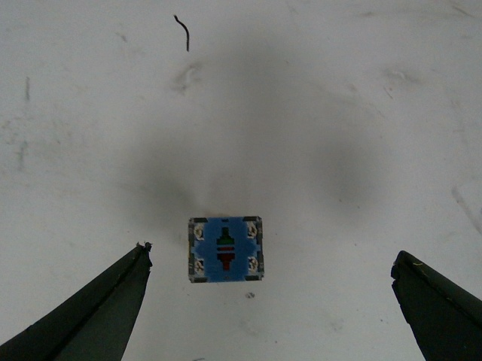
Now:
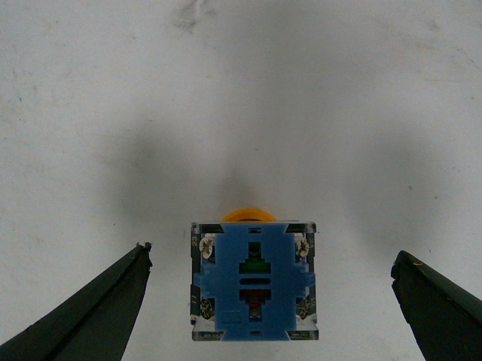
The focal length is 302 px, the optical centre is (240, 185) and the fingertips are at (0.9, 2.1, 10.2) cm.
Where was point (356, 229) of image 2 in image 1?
[303, 231]
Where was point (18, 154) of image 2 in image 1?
[57, 182]
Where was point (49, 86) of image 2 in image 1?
[80, 132]
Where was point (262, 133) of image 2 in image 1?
[235, 164]
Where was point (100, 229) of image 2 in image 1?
[118, 235]
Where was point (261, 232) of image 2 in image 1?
[228, 221]
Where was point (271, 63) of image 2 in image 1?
[241, 115]
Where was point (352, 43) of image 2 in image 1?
[297, 100]
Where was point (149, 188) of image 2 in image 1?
[154, 204]
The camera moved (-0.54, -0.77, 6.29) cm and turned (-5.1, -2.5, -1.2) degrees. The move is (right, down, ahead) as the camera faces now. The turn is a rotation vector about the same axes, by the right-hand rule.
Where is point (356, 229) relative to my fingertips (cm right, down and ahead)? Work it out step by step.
Same point in image 1: (303, 231)
Lens distortion: small
Corrected for the turn = (303, 231) rotated by (5.1, 2.5, 1.2) degrees = (316, 206)
Disparity in x = 316 - 356 = -40 px
Pixels from centre = 316 - 240 = 76 px
Depth = (focal length · move right - pixels from centre · move ahead) / disparity = (302 · (-0.54) - 76 · 6.29) / (-40) = (-163.08 - 478.04) / (-40) = -641.12 / (-40) = 16.0 cm
Right of the camera = (x - centre x) · depth / focal length = (356 - 240) · 16.0 / 302 = 6.1 cm
Down from the camera = (y - centre y) · depth / focal length = (229 - 185) · 16.0 / 302 = 2.3 cm
Offset = (right, down, depth) - fingertips = (6.1, 2.3, 16.0) - (0.9, 2.1, 10.2) = (5.2, 0.2, 5.8) cm
Between the fingers? no
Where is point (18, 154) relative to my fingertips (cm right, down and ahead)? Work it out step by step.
Same point in image 1: (57, 182)
Lens distortion: small
Corrected for the turn = (57, 182) rotated by (5.1, 2.5, 1.2) degrees = (74, 152)
Disparity in x = 74 - 18 = 56 px
Pixels from centre = 74 - 240 = -166 px
Depth = (focal length · move right - pixels from centre · move ahead) / disparity = (302 · (-0.54) - (-166) · 6.29) / 56 = (-163.08 - (-1044.14)) / 56 = 881.06 / 56 = 15.7 cm
Right of the camera ≈ -11.7 cm
Down from the camera ≈ -1.6 cm
Offset = (right, down, depth) - fingertips = (-11.7, -1.6, 15.7) - (0.9, 2.1, 10.2) = (-12.6, -3.7, 5.5) cm
Between the fingers? no
